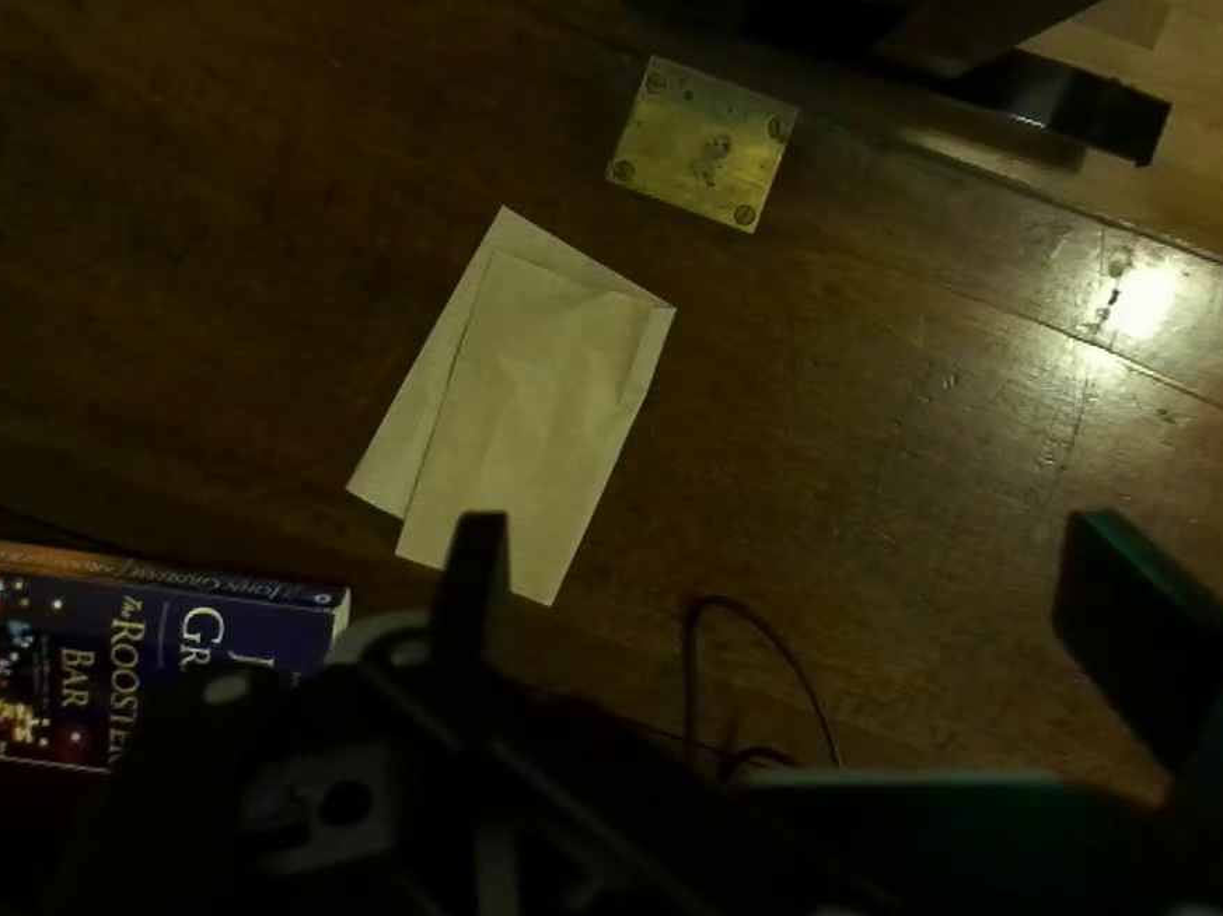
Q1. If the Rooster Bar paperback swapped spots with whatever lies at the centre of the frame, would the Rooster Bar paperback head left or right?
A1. Right.

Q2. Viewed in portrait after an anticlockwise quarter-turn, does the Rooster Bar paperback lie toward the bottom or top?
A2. Bottom.

